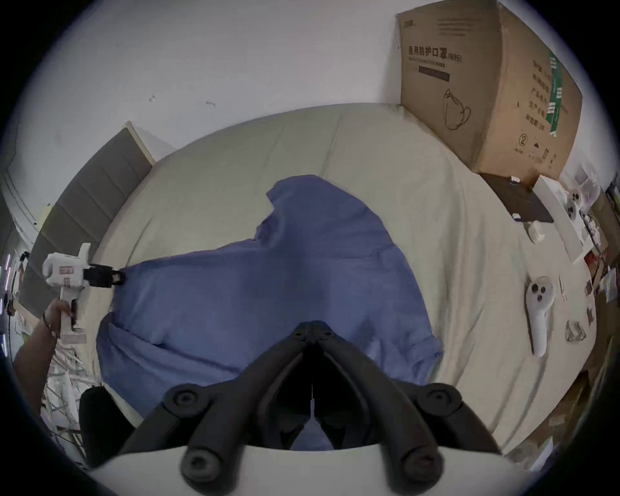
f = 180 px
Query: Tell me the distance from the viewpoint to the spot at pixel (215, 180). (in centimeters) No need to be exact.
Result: ~44cm
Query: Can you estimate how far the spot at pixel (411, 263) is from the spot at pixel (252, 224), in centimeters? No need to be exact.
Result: ~27cm
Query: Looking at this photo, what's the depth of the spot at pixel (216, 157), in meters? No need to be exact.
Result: ~0.53m
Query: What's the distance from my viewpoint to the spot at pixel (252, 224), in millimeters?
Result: ~315mm
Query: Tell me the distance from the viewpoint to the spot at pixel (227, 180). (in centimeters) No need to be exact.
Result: ~42cm
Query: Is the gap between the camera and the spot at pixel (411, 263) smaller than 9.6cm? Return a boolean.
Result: false
